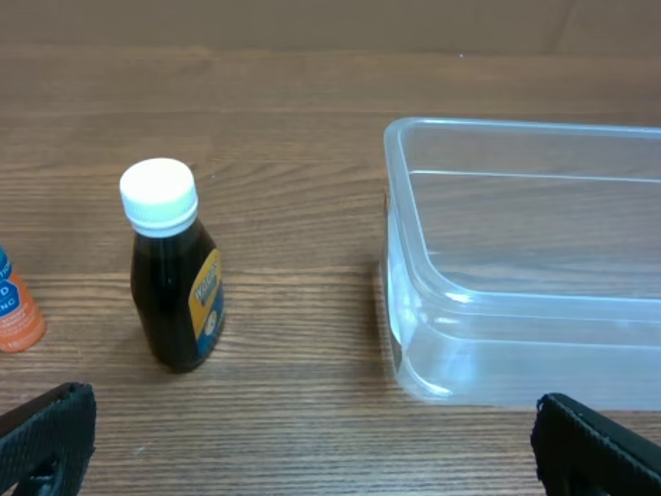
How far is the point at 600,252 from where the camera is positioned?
32.8cm

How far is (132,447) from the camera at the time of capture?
21.5 cm

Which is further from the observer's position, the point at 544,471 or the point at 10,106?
the point at 10,106

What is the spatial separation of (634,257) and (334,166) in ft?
0.77

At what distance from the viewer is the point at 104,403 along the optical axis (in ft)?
0.75

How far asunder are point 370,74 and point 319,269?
313mm

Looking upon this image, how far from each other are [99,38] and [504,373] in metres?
0.58

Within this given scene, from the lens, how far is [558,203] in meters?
0.29

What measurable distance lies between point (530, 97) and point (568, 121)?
56 mm

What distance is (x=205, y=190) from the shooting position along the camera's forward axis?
1.171 ft

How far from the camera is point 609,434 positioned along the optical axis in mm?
76

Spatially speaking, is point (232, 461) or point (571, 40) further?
point (571, 40)

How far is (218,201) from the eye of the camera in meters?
0.35

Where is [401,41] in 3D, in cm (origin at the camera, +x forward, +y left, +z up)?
(58.2, -8.9, 26.0)

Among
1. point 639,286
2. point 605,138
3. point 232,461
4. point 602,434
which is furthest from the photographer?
point 639,286

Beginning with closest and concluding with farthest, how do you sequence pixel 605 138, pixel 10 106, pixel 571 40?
pixel 605 138 < pixel 10 106 < pixel 571 40

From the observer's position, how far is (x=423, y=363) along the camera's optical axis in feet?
0.71

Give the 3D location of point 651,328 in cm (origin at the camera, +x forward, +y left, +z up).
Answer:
(18.3, -12.6, -3.1)

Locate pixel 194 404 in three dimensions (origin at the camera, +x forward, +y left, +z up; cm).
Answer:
(23.3, 7.0, -8.0)

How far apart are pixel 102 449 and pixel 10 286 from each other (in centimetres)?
9.3

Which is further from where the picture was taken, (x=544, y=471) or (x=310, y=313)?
(x=310, y=313)

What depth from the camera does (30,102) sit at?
1.431ft

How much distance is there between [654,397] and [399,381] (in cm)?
12.9
